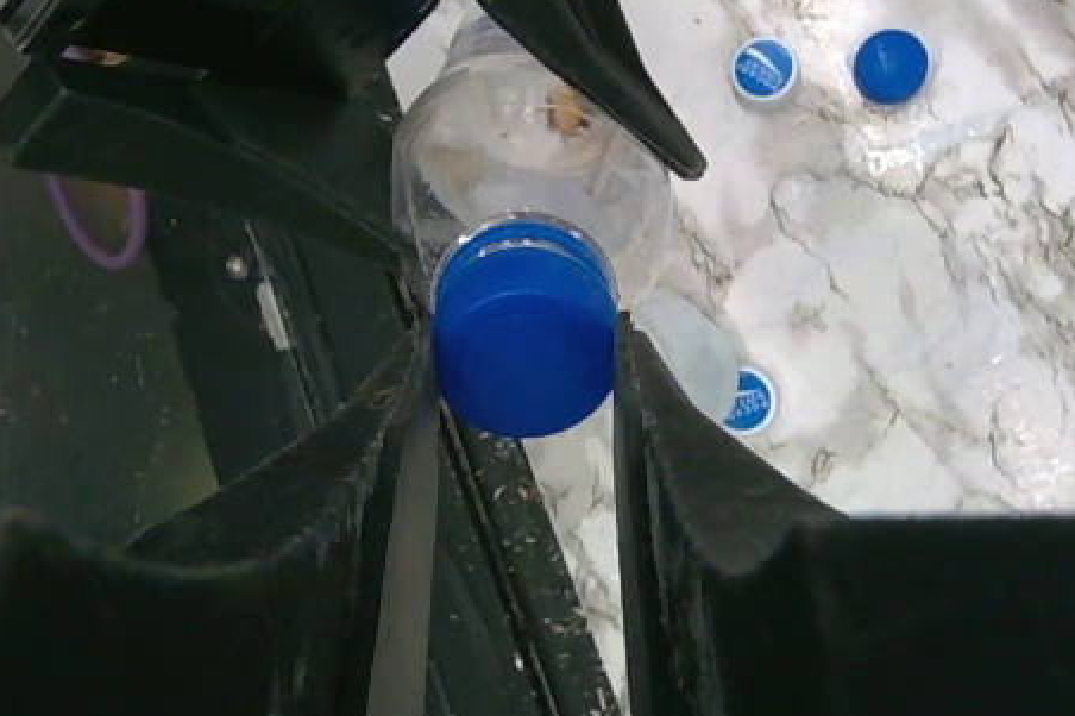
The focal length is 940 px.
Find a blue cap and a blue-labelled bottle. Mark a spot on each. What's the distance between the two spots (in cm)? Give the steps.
Blue cap: pixel (524, 303), depth ≈ 14.0 cm
Blue-labelled bottle: pixel (529, 360), depth ≈ 14.3 cm
Difference in the image plane ≈ 0.9 cm
Depth difference = 14.3 - 14.0 = 0.3 cm
Total distance = √(difference in the image plane² + depth difference²) = √(0.9² + 0.3²) = 0.9 cm
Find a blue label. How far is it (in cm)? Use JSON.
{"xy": [750, 415], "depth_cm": 38.9}
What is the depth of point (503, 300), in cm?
13.9
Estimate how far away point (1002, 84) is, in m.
0.388
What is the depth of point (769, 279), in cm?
40.7
